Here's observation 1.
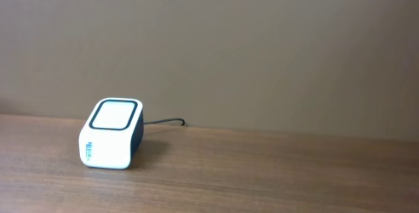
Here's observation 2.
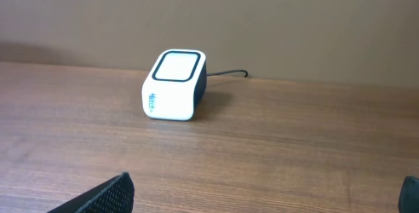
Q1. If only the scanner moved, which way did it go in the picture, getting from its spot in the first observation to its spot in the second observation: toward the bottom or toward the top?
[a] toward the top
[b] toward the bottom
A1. a

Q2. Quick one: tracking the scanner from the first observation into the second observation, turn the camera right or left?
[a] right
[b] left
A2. a

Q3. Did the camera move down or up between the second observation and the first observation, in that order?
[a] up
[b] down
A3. a

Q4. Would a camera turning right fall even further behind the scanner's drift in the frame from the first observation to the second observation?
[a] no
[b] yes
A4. a

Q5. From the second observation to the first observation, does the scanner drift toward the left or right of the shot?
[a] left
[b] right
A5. a

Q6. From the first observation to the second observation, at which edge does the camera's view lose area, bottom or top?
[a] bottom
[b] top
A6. b

